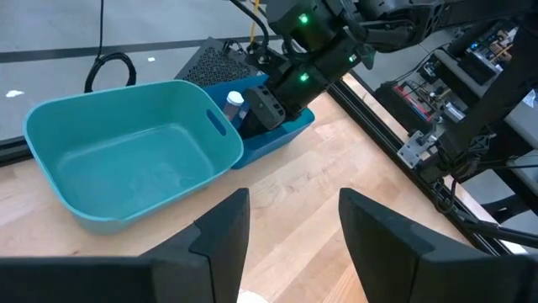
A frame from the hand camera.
- What's the left-right separation from the fingertips to the teal bin at (126,160)?
- Left: 200 mm
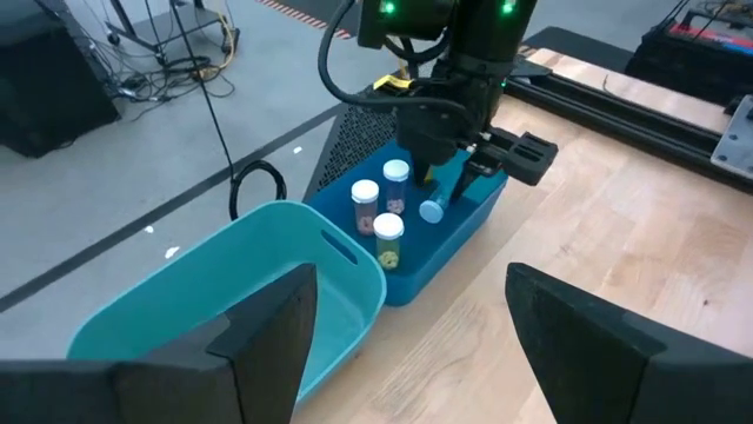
- What's the left-right separation from the fingertips to the blue bin at (472,224)?
- Right: 81 mm
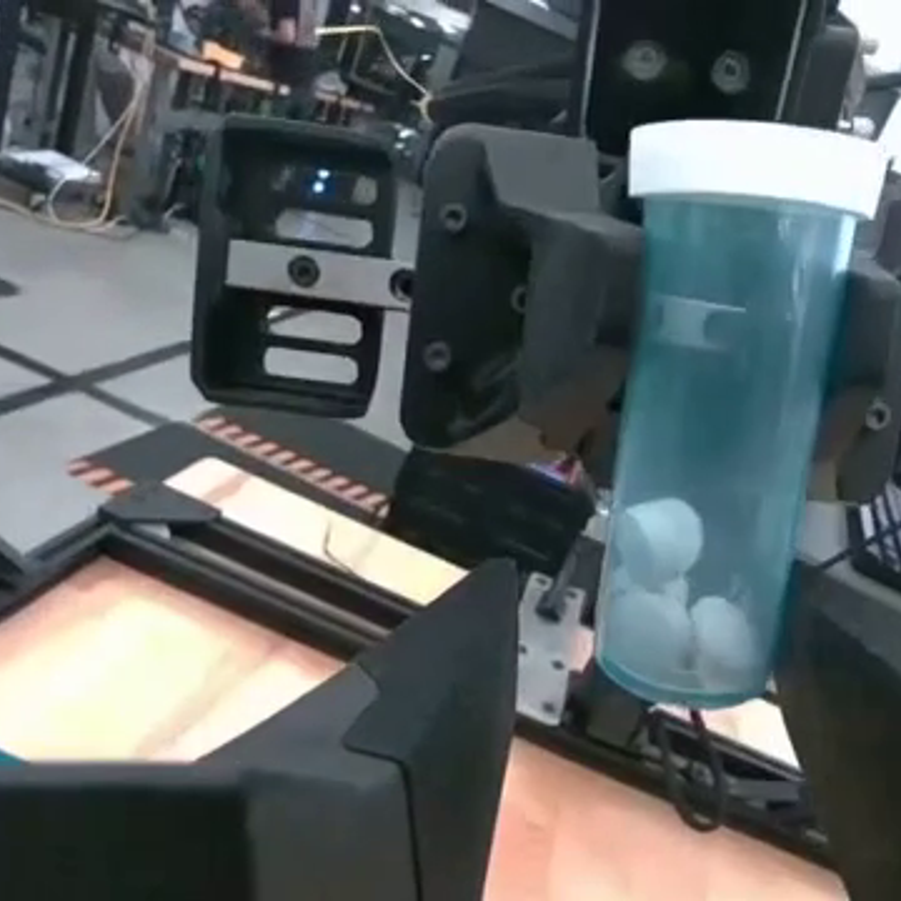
- What's the left-right separation from the fingertips to the white-capped bottle?
- Right: 6 mm
